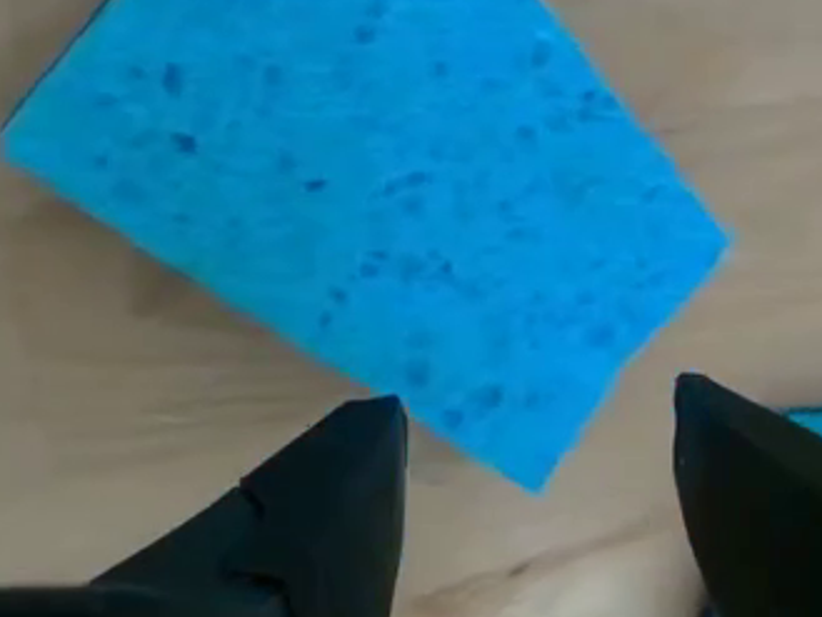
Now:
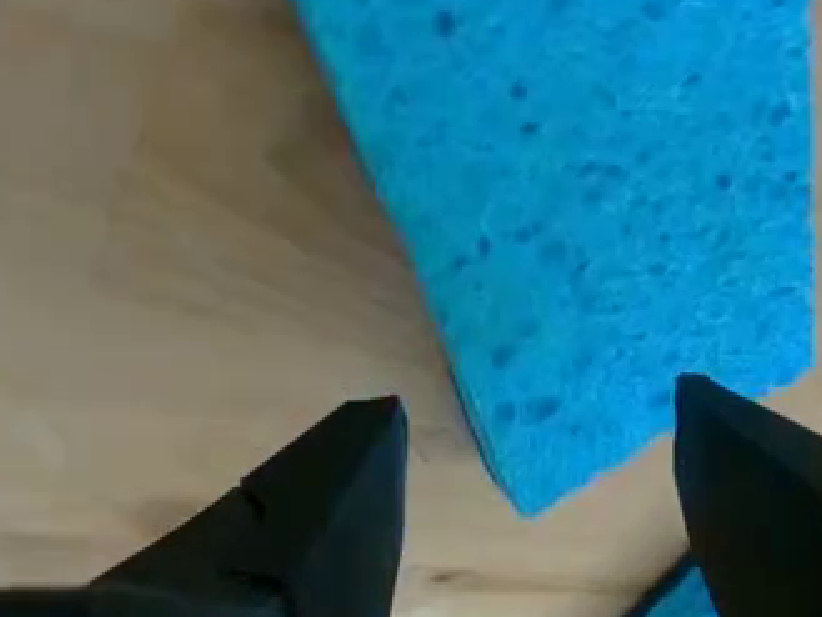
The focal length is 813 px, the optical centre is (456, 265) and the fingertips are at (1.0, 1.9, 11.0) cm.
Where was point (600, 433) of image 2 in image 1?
[560, 391]
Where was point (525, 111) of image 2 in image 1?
[302, 173]
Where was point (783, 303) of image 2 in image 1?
[661, 200]
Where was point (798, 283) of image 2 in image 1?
[664, 178]
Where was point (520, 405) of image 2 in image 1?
[464, 404]
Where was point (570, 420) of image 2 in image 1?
[522, 395]
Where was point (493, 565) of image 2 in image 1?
[551, 546]
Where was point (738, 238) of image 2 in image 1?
[576, 171]
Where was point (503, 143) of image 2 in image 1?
[299, 208]
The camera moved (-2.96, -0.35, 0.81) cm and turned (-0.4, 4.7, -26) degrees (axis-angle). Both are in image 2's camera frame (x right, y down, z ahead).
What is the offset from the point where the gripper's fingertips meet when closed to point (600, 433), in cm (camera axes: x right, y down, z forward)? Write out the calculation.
In image 1: (560, 391)
Lens distortion: small
With the camera's turn undone = (560, 391) rotated by (0.4, -4.7, 26) degrees = (431, 403)
Parallax in x = 431 - 600 = -169 px
Pixels from centre = 431 - 456 = -25 px
Depth = (focal length * move right - pixels from centre * move ahead) / parallax = (813 * (-2.96) - (-25) * 0.81) / (-169) = (-2406.48 - (-20.25)) / (-169) = -2386.23 / (-169) = 14.1 cm
Right of the camera = (x - centre x) * depth / focal length = (600 - 456) * 14.1 / 813 = 2.5 cm
Down from the camera = (y - centre y) * depth / focal length = (433 - 265) * 14.1 / 813 = 2.9 cm
Offset = (right, down, depth) - fingertips = (2.5, 2.9, 14.1) - (1.0, 1.9, 11.0) = (1.5, 1.0, 3.1) cm
Between the fingers? no
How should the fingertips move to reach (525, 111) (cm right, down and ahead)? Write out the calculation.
In image 1: (302, 173)
Lens distortion: small
With the camera's turn undone = (302, 173) rotated by (0.4, -4.7, 26) degrees = (292, 92)
Parallax in x = 292 - 525 = -233 px
Pixels from centre = 292 - 456 = -164 px
Depth = (focal length * move right - pixels from centre * move ahead) / parallax = (813 * (-2.96) - (-164) * 0.81) / (-233) = (-2406.48 - (-132.84)) / (-233) = -2273.64 / (-233) = 9.8 cm
Right of the camera = (x - centre x) * depth / focal length = (525 - 456) * 9.8 / 813 = 0.8 cm
Down from the camera = (y - centre y) * depth / focal length = (111 - 265) * 9.8 / 813 = -1.9 cm
Offset = (right, down, depth) - fingertips = (0.8, -1.9, 9.8) - (1.0, 1.9, 11.0) = (-0.2, -3.8, -1.2) cm
Between the fingers? no
